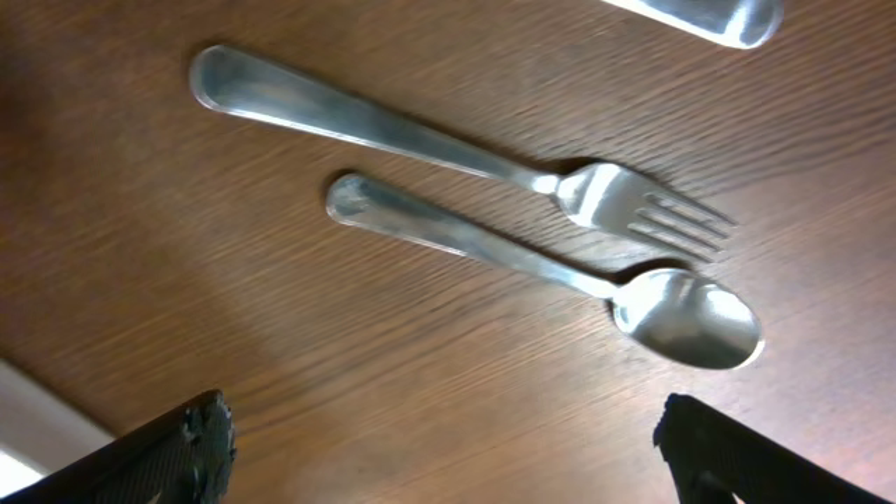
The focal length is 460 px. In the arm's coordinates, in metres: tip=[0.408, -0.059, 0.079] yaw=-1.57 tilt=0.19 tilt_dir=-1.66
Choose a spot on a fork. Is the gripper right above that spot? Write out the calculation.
Fork: pixel (613, 202)
Where the gripper would land: (401, 245)
Offset right in the picture: about 0.083 m
Offset up in the picture: about 0.013 m
Picture right, in the arm's axes = (cos(yaw), sin(yaw)) = (cos(-1.57), sin(-1.57)) = (0.001, -1.000)
Picture up, in the arm's axes = (-sin(yaw), cos(yaw)) = (1.000, 0.001)
Move = offset right * picture right + offset up * picture up = 0.083 * (0.001, -1.000) + 0.013 * (1.000, 0.001) = (0.013, -0.083) m
New position = tip + move = (0.408, -0.059) + (0.013, -0.083) = (0.421, -0.142) m
Length of the move = sqrt(0.013^2 + (-0.083)^2) = 0.084 m
Lined up (within 0.02 m)? 0.084 >= 0.02, so no
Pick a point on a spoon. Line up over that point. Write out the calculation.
Spoon: pixel (679, 314)
Where the gripper would land: (401, 245)
Offset right in the picture: about 0.125 m
Offset up in the picture: about -0.042 m
Picture right, in the arm's axes = (cos(yaw), sin(yaw)) = (cos(-1.57), sin(-1.57)) = (0.001, -1.000)
Picture up, in the arm's axes = (-sin(yaw), cos(yaw)) = (1.000, 0.001)
Move = offset right * picture right + offset up * picture up = 0.125 * (0.001, -1.000) + (-0.042) * (1.000, 0.001) = (-0.042, -0.125) m
New position = tip + move = (0.408, -0.059) + (-0.042, -0.125) = (0.366, -0.184) m
Length of the move = sqrt((-0.042)^2 + (-0.125)^2) = 0.132 m
Lined up to begin with (within 0.02 m)? 0.132 >= 0.02, so no
